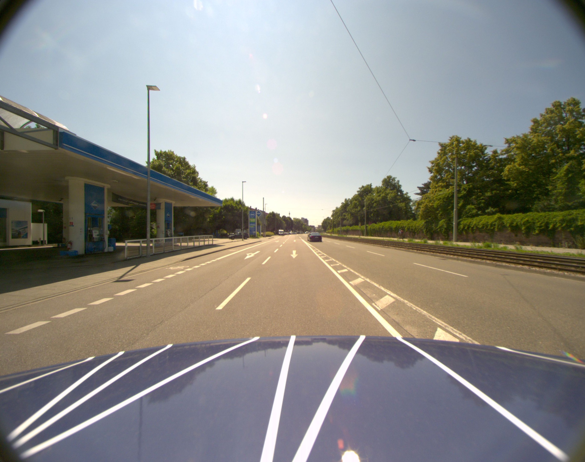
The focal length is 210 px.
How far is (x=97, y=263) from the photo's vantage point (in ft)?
35.7

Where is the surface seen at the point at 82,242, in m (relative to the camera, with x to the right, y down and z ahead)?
(-12.68, 0.57, 12.33)

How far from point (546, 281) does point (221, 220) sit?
2163 inches

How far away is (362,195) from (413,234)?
114 feet

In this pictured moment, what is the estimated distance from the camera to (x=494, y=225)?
69.5 ft

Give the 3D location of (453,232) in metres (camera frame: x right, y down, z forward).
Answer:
(20.84, -0.16, 26.81)

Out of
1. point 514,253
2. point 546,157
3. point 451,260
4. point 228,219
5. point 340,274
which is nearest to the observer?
point 340,274

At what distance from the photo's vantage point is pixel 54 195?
17295 mm

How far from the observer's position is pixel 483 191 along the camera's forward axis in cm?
2588

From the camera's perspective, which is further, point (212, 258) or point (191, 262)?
point (212, 258)

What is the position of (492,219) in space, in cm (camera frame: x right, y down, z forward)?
(2100, -145, 2172)

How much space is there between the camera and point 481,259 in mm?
11227

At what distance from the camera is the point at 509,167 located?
23.2 metres

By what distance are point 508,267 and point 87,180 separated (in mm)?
22498

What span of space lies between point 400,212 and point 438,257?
47.4 meters

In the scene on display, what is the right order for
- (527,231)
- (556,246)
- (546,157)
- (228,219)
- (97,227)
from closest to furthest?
(97,227) → (556,246) → (527,231) → (546,157) → (228,219)

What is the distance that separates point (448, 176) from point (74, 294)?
3865cm

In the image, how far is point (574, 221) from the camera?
1519cm

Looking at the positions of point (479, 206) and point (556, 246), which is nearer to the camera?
point (556, 246)

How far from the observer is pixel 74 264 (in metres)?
10.5

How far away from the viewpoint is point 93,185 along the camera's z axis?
42.3 ft

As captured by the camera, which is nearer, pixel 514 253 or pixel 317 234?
pixel 514 253

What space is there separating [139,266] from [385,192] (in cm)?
5737
